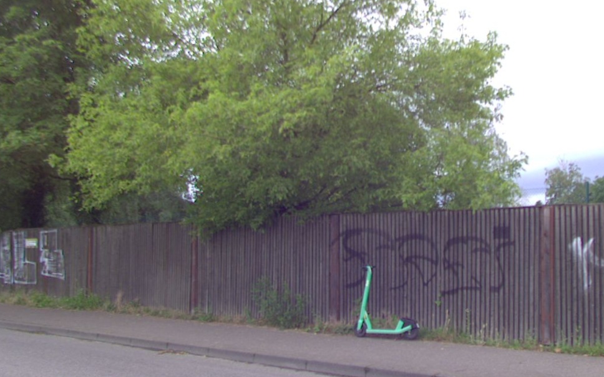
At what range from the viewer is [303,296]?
11315 mm

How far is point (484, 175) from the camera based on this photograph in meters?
9.47

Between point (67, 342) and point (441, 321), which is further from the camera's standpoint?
point (67, 342)

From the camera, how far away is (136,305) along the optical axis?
15112mm

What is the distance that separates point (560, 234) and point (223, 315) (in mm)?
7254

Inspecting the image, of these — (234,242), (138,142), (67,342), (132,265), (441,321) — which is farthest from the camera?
(132,265)

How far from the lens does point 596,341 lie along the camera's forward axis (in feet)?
26.8

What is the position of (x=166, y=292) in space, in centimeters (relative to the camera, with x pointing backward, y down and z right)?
(-1453, 232, -305)

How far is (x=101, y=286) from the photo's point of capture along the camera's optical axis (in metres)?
16.1

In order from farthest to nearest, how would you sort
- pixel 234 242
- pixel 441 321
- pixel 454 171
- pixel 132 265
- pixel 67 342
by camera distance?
1. pixel 132 265
2. pixel 234 242
3. pixel 67 342
4. pixel 441 321
5. pixel 454 171

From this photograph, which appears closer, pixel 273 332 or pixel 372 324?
pixel 372 324

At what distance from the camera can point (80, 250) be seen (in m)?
16.9

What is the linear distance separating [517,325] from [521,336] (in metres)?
0.18

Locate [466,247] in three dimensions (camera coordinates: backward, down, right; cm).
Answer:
(-963, 90, 261)

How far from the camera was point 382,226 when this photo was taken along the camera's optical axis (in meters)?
10.7

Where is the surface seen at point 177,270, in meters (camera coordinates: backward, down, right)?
(-14.37, 1.82, -2.76)

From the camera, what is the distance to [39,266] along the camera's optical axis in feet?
59.6

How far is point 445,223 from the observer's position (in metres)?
9.90

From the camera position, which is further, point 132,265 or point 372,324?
point 132,265

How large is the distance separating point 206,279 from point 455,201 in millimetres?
6390

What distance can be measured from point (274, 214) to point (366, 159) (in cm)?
290

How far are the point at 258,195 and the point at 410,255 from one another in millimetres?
2720

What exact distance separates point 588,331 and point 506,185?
232cm
